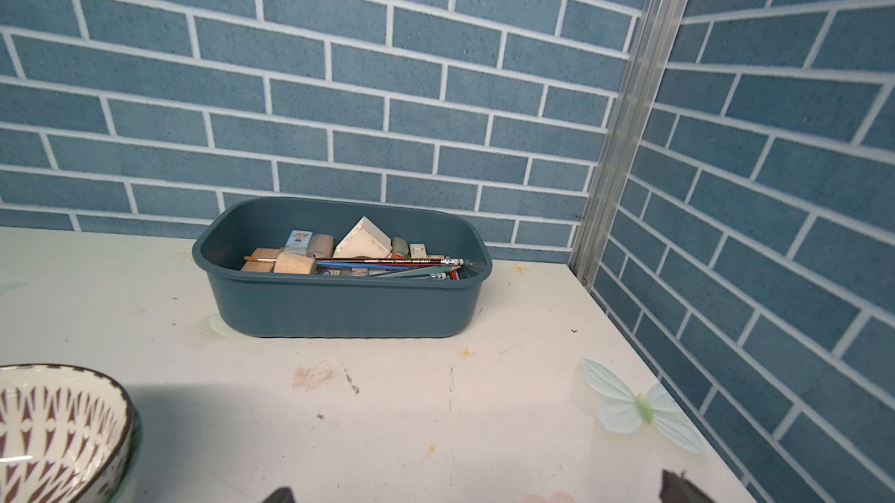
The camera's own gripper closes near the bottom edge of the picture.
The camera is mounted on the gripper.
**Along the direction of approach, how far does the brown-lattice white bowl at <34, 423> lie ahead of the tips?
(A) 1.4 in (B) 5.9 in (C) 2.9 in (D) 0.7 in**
C

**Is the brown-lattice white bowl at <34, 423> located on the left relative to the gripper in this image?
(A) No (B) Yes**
B

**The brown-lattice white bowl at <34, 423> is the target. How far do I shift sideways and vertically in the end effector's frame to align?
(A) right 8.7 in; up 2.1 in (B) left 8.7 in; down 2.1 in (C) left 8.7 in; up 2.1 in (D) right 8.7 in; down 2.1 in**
B

